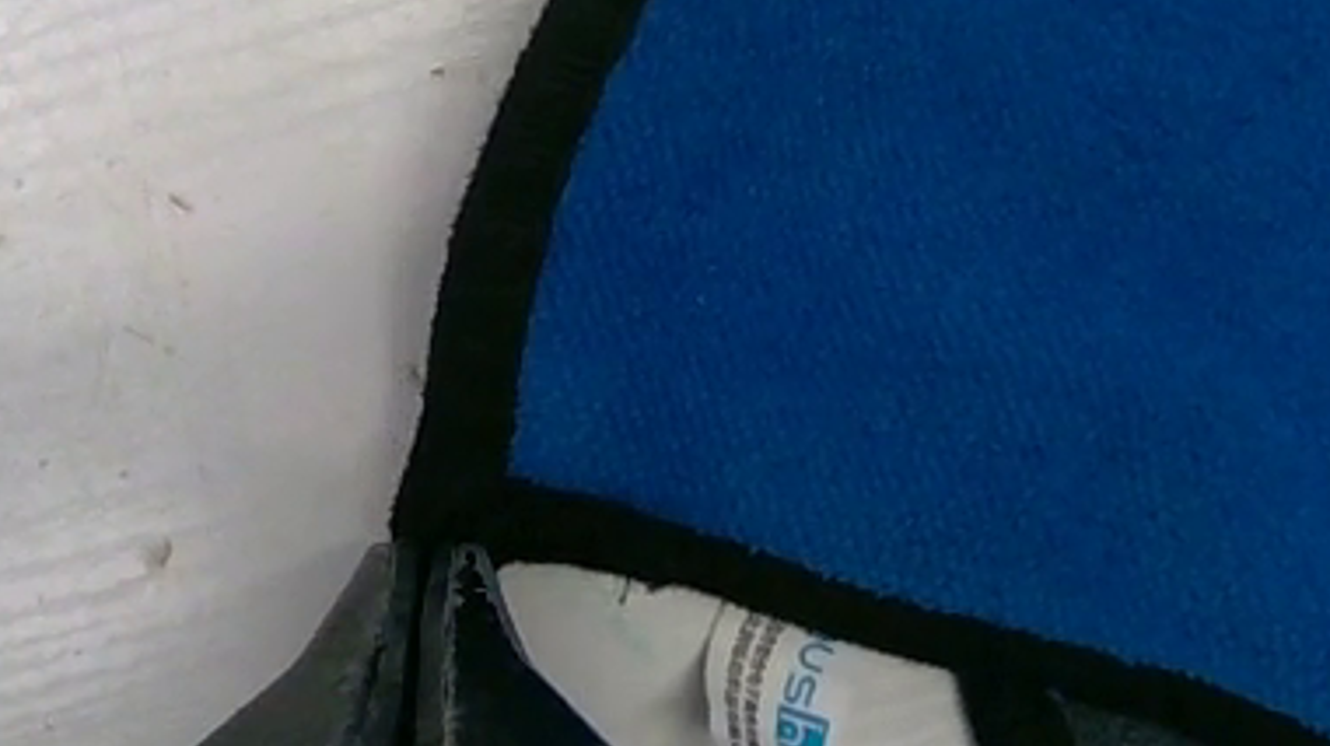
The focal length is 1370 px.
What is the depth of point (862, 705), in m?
0.165
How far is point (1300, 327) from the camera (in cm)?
15.5
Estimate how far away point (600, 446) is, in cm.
15.4
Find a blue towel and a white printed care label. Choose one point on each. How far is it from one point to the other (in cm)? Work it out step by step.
Blue towel: at (1034, 225), depth ≈ 15.2 cm
White printed care label: at (778, 698), depth ≈ 16.4 cm
Gap across the image ≈ 6.2 cm
Depth gap = 16.4 − 15.2 = 1.2 cm
Straight-line distance = √(gap across the image² + depth gap²) = √(6.2² + 1.2²) = 6.3 cm
